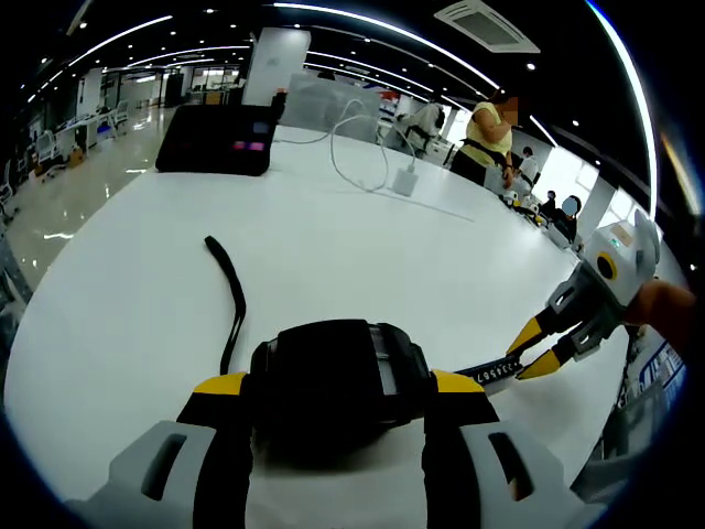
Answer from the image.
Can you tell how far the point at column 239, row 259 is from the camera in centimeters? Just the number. 22.0
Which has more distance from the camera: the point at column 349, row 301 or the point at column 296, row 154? point at column 296, row 154
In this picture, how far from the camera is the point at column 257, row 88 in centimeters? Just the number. 303.1
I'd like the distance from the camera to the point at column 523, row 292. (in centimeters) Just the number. 34.0
